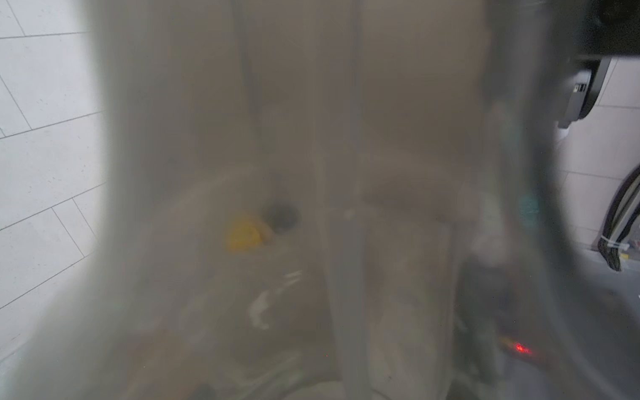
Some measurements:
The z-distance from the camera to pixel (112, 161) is 62 centimeters.
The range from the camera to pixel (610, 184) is 56 centimeters.
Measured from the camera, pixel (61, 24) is 53 centimeters away.
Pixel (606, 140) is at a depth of 54 centimeters.
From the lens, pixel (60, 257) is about 59 centimeters away.
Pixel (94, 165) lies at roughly 61 centimeters from the camera.
